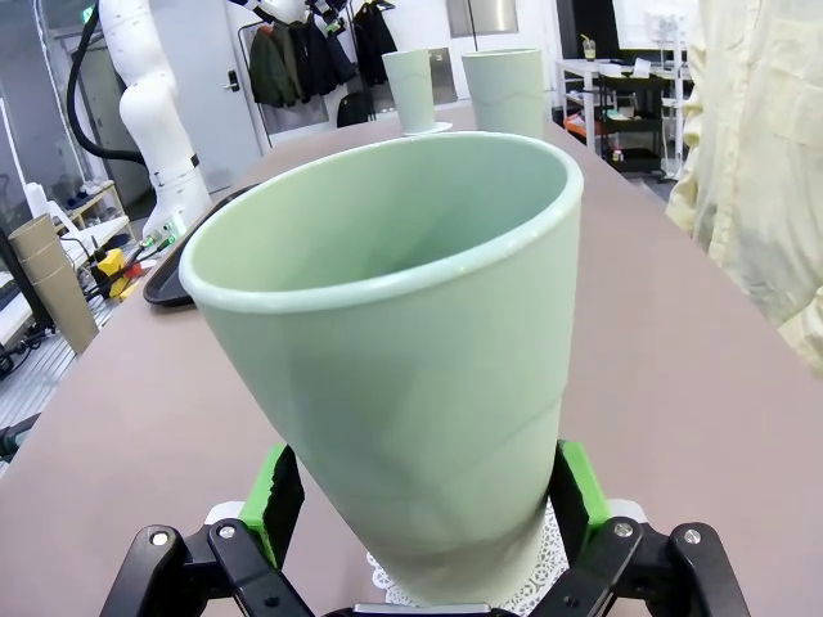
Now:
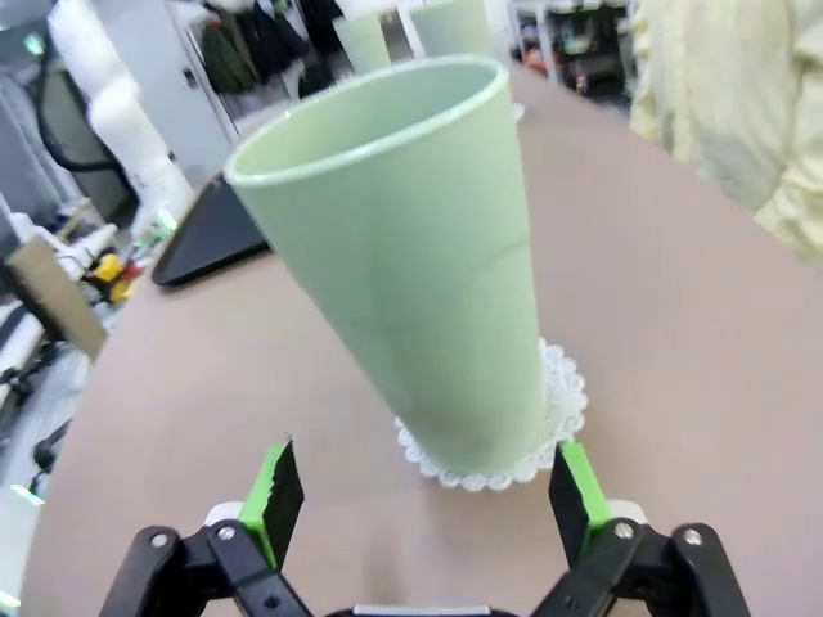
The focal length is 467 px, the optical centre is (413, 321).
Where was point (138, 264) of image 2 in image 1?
[141, 264]
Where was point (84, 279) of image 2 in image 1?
[85, 267]
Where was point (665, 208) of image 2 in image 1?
[704, 325]
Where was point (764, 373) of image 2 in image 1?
[783, 538]
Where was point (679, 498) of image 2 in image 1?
out of view
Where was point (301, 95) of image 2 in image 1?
[339, 122]
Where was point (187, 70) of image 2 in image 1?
[232, 72]
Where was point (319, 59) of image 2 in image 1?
[363, 87]
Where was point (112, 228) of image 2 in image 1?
[124, 220]
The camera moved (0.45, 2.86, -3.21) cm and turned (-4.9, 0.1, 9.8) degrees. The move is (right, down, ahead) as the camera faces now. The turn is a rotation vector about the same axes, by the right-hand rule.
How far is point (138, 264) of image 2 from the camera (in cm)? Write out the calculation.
In image 1: (141, 264)
Lens distortion: too large to triangulate
Depth ≈ 88.3 cm
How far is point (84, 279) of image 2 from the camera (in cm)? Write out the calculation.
In image 1: (85, 267)
Lens distortion: too large to triangulate
Depth ≈ 96.1 cm
